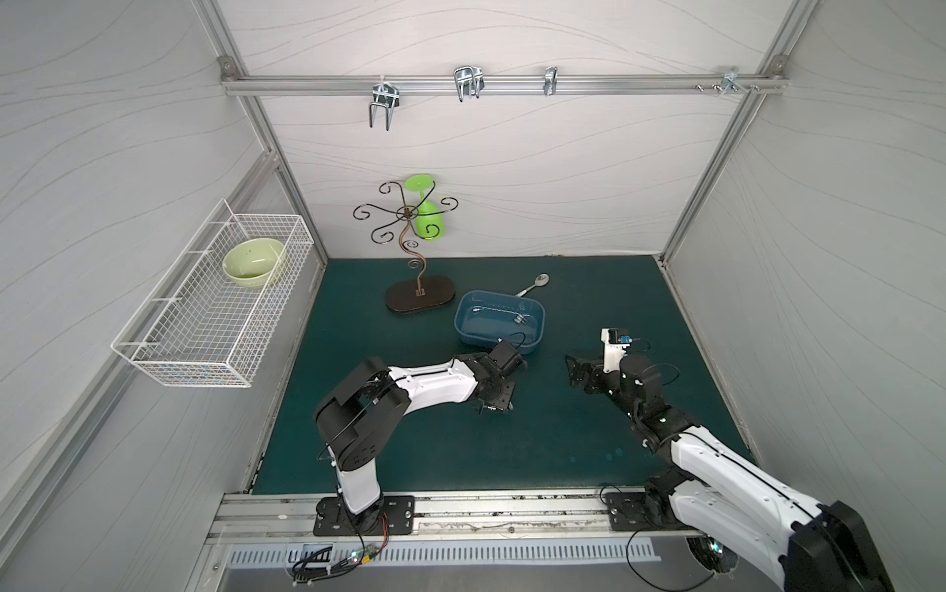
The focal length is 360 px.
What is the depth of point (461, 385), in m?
0.620
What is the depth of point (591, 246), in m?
1.244
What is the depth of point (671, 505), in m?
0.641
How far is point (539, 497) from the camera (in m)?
0.784
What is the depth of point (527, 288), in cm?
114.8
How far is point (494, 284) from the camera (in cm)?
115.5
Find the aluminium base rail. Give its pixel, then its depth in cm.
(441, 516), 76.1 cm
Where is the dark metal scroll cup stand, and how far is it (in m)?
(406, 299), 1.093 m
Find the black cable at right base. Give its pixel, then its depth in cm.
(636, 532), 68.0 cm
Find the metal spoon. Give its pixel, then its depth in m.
(542, 279), 1.162 m
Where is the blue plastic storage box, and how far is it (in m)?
(480, 316), 1.105 m
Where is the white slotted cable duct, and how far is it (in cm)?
(599, 552), 71.5 cm
